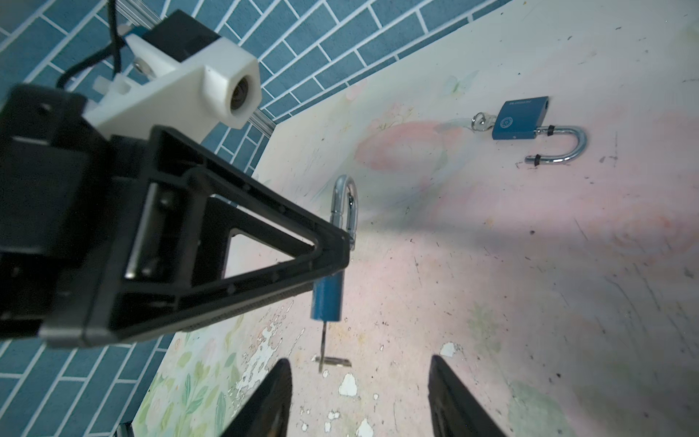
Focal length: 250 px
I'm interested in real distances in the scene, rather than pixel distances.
The spot at (506, 37) and the spot at (221, 344) sit about 564 mm from each other.
Taking depth into account, the spot at (585, 214) and the spot at (584, 190) are 19 mm apart.
Between the spot at (585, 214) and the spot at (375, 276), the one closer to the camera is the spot at (585, 214).
The estimated depth of the spot at (221, 344) from the camera is 396 mm.
Along the camera's viewing axis, the spot at (538, 416) is 146 mm out.
